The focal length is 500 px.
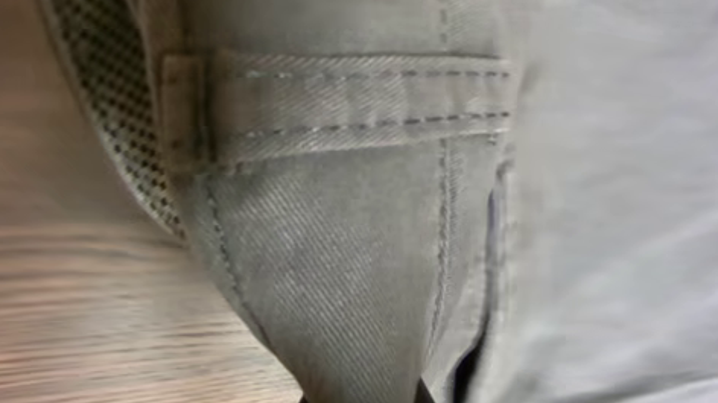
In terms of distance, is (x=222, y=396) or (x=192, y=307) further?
(x=222, y=396)

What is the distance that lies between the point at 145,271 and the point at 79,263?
23 millimetres

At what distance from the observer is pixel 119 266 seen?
0.639ft

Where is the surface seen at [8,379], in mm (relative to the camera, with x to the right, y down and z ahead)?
(-140, 71, 198)

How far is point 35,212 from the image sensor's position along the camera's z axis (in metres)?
0.177

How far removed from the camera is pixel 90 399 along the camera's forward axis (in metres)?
0.214

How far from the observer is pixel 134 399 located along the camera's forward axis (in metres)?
0.221

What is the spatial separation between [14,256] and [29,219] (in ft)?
0.052

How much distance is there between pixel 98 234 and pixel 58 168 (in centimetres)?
2.9

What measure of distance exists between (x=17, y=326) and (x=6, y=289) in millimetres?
17

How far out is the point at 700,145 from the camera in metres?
0.293

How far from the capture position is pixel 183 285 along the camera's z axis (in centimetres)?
20.7

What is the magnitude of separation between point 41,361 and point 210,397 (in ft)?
0.240

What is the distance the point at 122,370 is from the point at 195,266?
5.8 cm

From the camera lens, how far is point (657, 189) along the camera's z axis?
0.294m

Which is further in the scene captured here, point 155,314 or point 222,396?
point 222,396

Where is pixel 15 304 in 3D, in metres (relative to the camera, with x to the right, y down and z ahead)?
(-0.129, 0.039, 0.188)

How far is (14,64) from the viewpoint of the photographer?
0.158 metres

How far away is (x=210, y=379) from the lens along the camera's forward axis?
0.758 feet

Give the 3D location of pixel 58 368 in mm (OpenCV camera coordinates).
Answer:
(-123, 69, 204)
